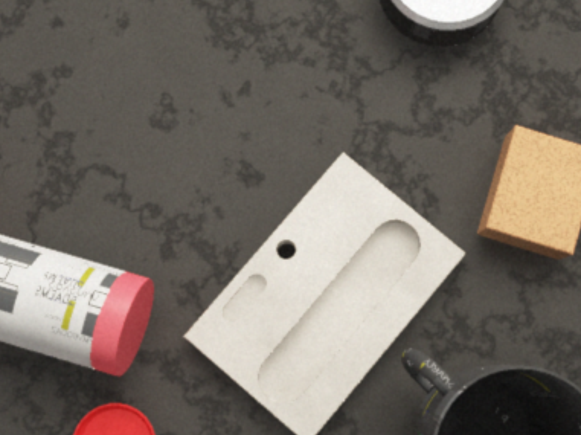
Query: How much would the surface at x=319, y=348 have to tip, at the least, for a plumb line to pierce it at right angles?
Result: 0 deg
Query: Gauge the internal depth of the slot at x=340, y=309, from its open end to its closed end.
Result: 9 millimetres
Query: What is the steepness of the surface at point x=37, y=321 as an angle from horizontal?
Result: 22 deg
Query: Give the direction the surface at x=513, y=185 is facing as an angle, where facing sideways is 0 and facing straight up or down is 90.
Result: 90 deg
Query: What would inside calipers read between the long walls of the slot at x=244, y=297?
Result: 13 millimetres
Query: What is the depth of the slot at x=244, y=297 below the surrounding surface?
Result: 4 millimetres
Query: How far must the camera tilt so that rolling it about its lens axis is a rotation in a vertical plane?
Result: 80 deg
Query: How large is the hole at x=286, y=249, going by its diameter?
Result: 13 millimetres
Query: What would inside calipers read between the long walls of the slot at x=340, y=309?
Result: 32 millimetres
